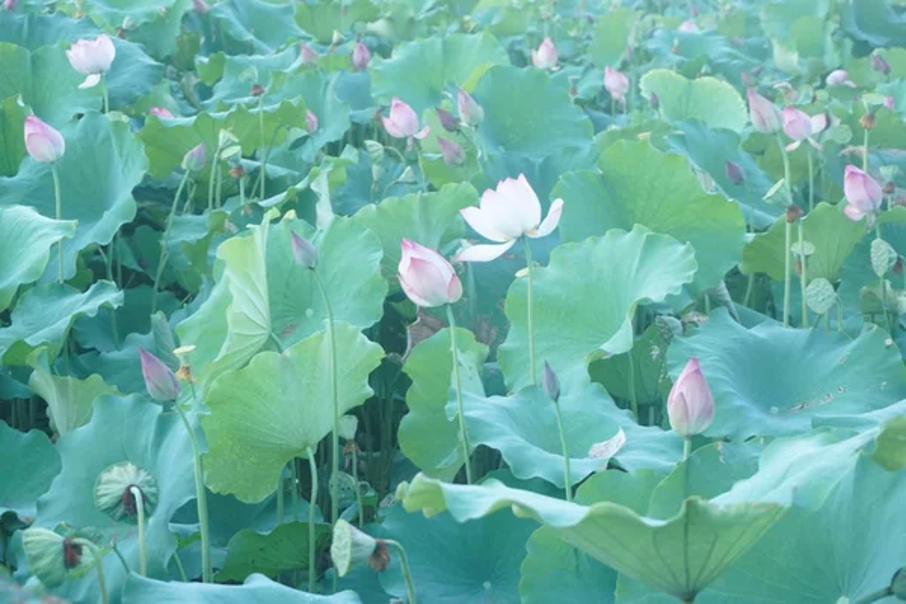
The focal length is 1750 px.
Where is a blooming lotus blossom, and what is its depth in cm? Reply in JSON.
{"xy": [508, 219], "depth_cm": 283.4}
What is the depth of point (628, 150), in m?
3.307
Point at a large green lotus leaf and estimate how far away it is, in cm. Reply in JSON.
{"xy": [591, 301], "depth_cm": 306.3}
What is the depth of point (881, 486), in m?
2.312
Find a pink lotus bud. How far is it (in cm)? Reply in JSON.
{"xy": [690, 402], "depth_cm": 239.8}
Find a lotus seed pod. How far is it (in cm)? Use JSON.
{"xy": [121, 491], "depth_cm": 250.5}
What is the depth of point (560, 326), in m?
3.068
